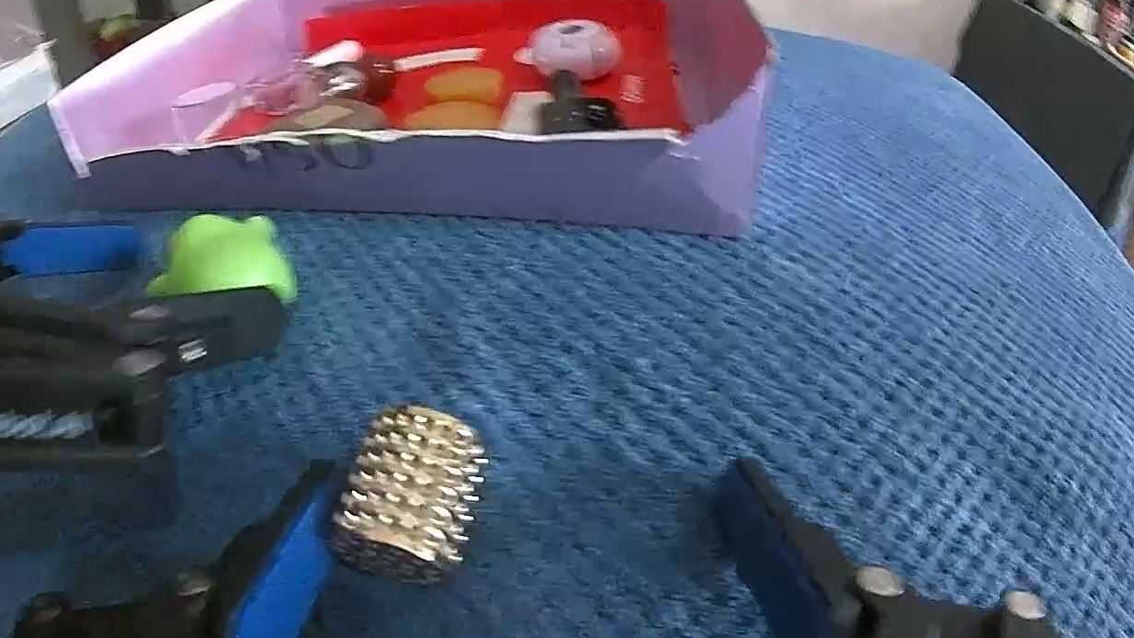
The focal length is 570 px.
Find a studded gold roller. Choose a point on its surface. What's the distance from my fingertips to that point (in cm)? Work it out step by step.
Where the fingertips would meet: at (536, 473), depth ≈ 12.9 cm
Studded gold roller: at (409, 521), depth ≈ 9.7 cm
Ahead = object depth − fingertip depth = 9.7 − 12.9 = -3.2 cm
Right of the fingertips ≈ -2.3 cm
Down from the fingertips ≈ 0.1 cm
Distance = √(ahead² + right² + down²) = √((-3.2)² + (-2.3)² + 0.1²) = 3.9 cm
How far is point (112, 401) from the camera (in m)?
0.083
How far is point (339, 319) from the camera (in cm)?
16.5
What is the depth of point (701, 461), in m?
0.124
